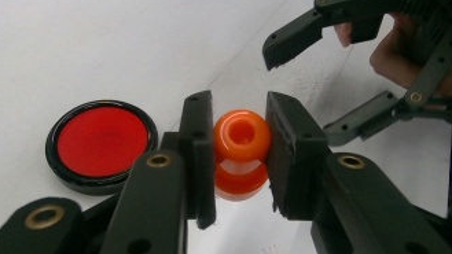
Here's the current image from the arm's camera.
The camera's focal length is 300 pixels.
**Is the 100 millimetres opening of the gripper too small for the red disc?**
No

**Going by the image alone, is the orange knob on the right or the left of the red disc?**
right

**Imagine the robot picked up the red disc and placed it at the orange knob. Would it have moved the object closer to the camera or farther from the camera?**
closer

